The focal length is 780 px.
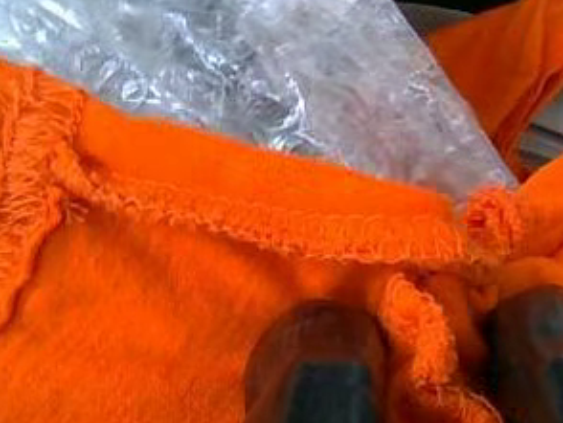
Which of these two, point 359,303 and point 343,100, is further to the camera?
point 343,100

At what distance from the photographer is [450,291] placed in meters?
0.091

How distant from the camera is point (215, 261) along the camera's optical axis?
0.097 metres

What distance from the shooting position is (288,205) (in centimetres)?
9.5

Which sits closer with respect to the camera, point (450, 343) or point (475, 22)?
point (450, 343)

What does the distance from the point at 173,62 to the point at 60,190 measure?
32 mm

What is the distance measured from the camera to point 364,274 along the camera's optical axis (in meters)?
0.092

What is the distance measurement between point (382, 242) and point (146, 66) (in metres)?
0.048

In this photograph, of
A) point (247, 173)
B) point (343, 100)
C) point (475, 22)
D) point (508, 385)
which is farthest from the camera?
point (475, 22)

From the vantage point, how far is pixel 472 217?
0.095 meters

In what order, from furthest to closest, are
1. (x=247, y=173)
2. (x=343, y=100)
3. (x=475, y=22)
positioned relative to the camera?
(x=475, y=22), (x=343, y=100), (x=247, y=173)

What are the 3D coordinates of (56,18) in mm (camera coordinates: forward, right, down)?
(120, -32, -28)

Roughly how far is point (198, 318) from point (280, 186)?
0.019 metres

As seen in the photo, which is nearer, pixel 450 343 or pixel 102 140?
pixel 450 343

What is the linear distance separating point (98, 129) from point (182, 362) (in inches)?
1.21

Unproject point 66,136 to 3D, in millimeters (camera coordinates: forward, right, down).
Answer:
(99, -26, -9)

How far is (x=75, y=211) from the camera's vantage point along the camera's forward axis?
9.7cm

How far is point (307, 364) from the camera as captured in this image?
0.230ft

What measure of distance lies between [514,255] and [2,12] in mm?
81

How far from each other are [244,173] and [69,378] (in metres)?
0.032

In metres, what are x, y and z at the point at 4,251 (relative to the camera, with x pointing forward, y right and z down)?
(0.096, -0.032, 0.005)

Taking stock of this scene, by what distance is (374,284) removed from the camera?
91 mm

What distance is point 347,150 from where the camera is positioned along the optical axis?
0.397 feet
